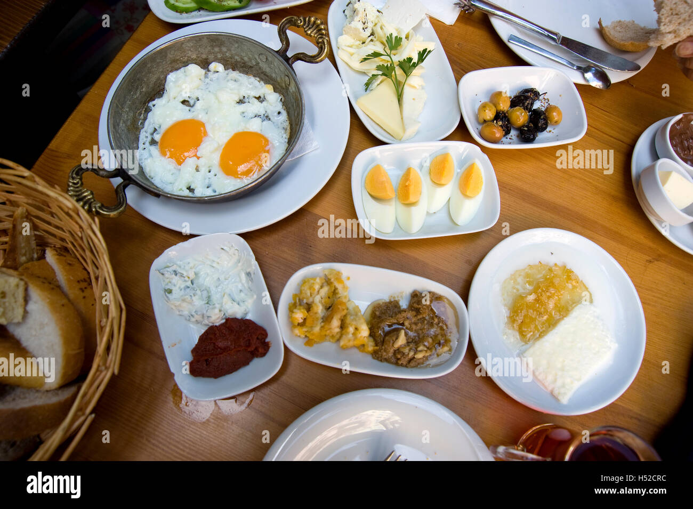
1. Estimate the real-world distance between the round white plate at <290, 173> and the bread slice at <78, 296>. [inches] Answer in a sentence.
The 3D distance between the round white plate at <290, 173> and the bread slice at <78, 296> comes to 8.7 inches.
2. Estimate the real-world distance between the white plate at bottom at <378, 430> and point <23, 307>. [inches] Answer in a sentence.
The 3D distance between the white plate at bottom at <378, 430> and point <23, 307> comes to 11.6 inches.
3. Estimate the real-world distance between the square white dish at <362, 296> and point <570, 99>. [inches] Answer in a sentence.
The 3D distance between the square white dish at <362, 296> and point <570, 99> comes to 12.6 inches.
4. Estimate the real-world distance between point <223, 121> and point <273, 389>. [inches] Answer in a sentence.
The 3D distance between point <223, 121> and point <273, 389> comes to 10.9 inches.
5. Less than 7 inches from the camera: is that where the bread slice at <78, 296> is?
No
